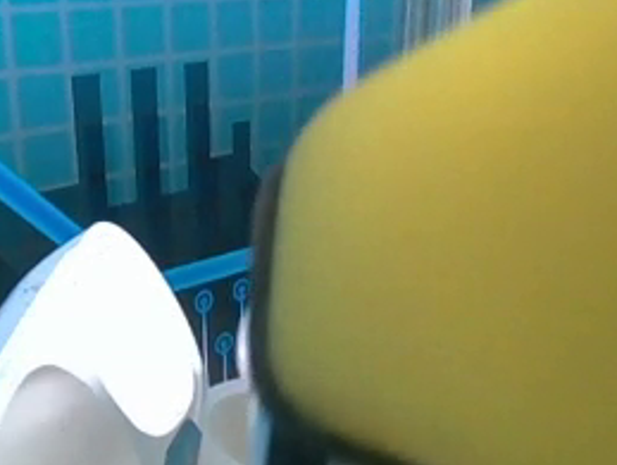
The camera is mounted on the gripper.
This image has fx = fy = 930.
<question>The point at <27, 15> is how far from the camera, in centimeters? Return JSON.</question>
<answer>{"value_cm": 53.2}</answer>
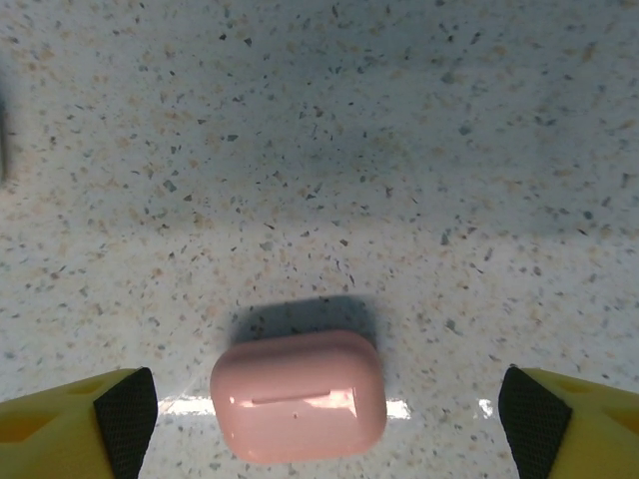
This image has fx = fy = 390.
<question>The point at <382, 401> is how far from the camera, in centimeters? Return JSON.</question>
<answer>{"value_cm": 13.1}</answer>
